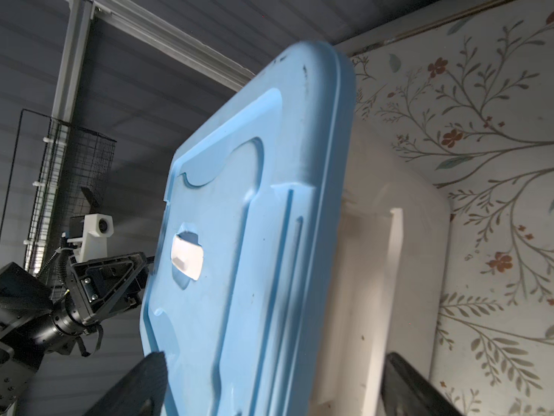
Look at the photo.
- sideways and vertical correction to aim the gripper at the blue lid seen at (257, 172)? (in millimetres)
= 7 left / 48 up
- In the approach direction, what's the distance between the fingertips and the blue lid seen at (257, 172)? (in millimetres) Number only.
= 70
